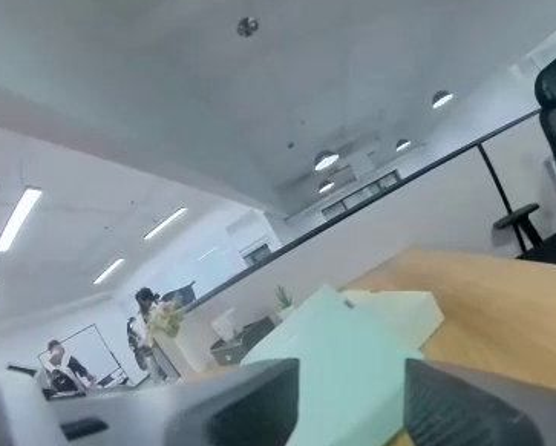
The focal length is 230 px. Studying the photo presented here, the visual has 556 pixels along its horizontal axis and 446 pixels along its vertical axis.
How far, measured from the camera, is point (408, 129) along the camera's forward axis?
5.334 metres

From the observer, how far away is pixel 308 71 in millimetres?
3290

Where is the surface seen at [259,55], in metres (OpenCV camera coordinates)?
(-0.349, -2.174, 2.790)

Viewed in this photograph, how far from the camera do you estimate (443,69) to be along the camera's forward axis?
346.7 cm

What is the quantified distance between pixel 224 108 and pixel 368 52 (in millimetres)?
2432

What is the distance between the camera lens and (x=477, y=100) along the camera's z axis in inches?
142.35

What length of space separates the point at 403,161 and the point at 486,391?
7.516 metres

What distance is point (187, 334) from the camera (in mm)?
894

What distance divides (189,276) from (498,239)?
6.125 meters

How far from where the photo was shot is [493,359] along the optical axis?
153 millimetres

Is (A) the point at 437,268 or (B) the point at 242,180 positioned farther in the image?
(B) the point at 242,180

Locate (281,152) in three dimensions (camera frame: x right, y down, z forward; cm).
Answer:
(3.1, -152.7, 502.6)

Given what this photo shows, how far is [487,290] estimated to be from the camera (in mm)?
263

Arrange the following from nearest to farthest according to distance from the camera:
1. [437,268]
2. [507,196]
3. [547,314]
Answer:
1. [547,314]
2. [437,268]
3. [507,196]

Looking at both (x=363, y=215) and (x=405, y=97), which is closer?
(x=363, y=215)

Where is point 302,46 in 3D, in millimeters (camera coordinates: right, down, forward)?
(198, -2442, 2838)

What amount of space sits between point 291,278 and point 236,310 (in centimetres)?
27.2

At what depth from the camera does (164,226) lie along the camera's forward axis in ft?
19.014

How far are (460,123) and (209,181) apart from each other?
563.4cm

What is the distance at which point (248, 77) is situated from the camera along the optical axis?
308.4cm

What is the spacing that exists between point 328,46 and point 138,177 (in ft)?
12.623

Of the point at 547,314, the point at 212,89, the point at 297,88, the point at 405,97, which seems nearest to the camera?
the point at 547,314

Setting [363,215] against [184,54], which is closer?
[363,215]
